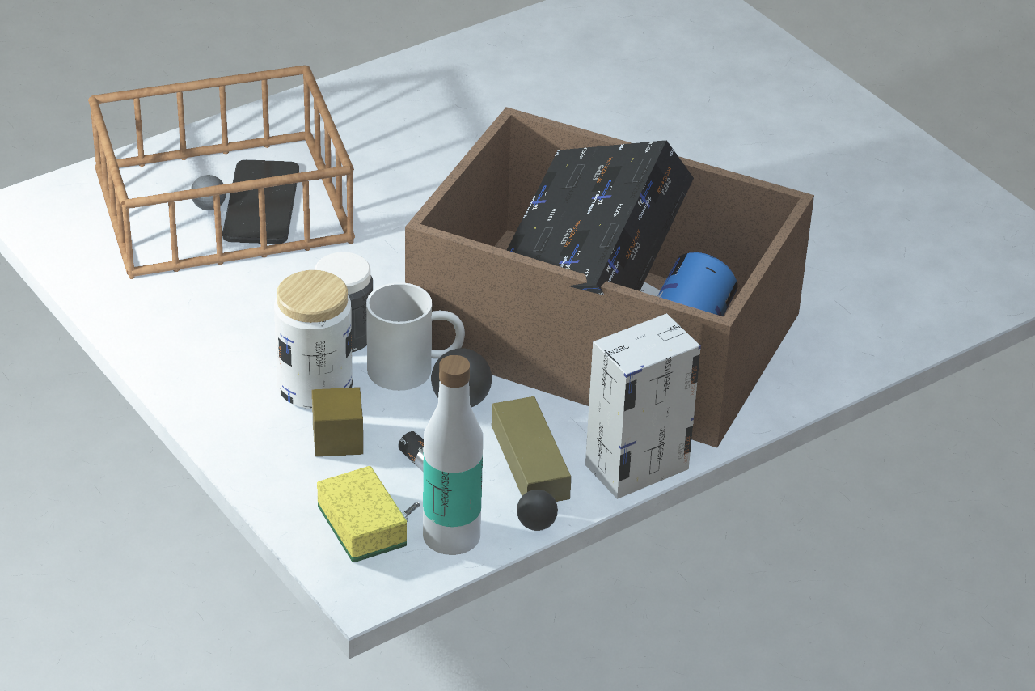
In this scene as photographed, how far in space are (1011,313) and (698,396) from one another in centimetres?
45.3

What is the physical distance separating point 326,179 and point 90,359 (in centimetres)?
97.9

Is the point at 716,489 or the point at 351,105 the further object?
the point at 716,489

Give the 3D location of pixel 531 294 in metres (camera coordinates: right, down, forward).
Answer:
(0.015, -0.055, 2.706)

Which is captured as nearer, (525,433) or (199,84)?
(525,433)

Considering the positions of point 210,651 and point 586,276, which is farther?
point 210,651

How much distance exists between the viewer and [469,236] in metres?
2.89

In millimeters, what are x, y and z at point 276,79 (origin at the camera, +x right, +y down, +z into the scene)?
(-434, -479, 4514)

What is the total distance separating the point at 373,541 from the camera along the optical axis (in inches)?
100.81

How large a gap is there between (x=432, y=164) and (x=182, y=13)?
1.70m

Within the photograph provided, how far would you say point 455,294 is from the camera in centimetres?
275.5

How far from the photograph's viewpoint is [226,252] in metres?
2.96

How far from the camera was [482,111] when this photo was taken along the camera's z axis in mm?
3203

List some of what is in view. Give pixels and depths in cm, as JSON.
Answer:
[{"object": "block", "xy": [530, 447], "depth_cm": 266.0}, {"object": "box", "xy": [605, 211], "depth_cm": 272.6}]

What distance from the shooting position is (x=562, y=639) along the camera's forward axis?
3468 millimetres

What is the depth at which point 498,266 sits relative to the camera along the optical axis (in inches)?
106.40

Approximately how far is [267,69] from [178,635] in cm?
141.1

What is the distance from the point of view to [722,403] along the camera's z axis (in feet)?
8.79
